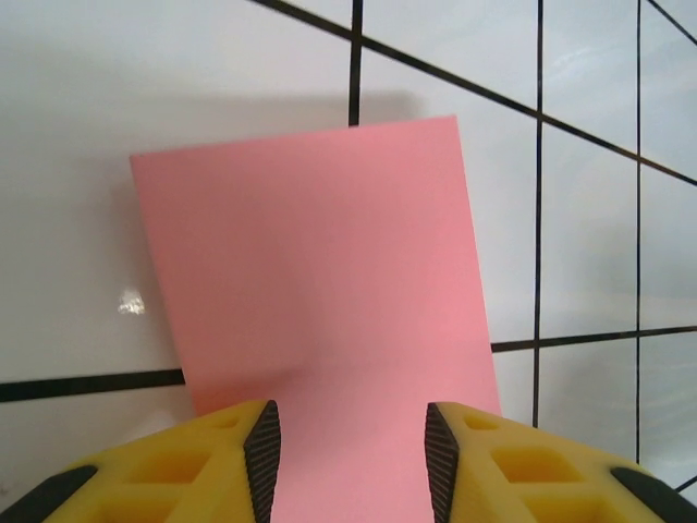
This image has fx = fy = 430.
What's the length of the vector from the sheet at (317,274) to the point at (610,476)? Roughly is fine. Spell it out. Seven centimetres.
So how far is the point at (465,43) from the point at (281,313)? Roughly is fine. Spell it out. Thirteen centimetres.
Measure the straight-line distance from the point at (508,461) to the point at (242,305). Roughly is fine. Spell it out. Six centimetres.
